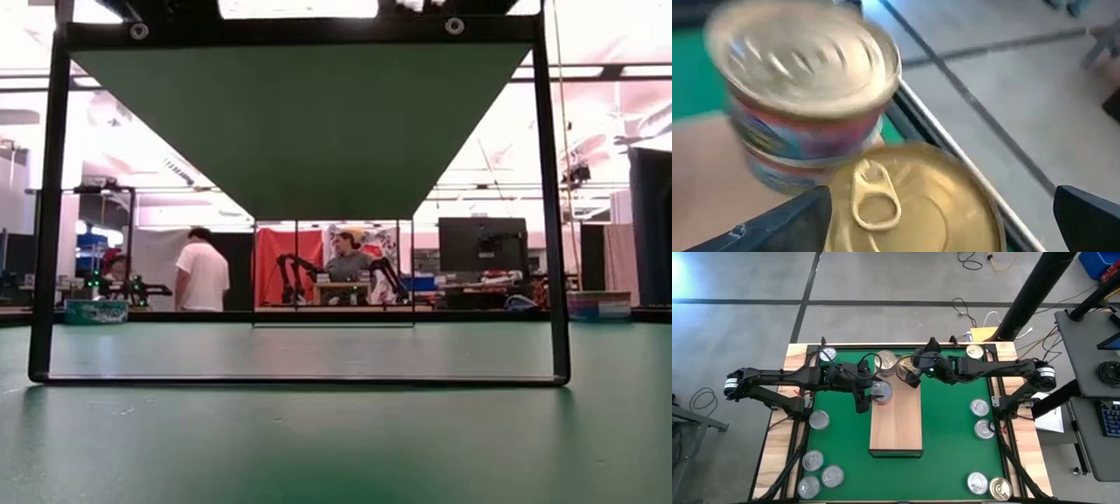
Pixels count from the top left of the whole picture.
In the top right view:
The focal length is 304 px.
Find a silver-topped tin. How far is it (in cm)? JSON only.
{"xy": [803, 72], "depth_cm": 14.4}
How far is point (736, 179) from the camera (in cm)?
19.0
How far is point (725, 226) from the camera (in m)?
0.173
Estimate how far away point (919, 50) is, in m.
2.115
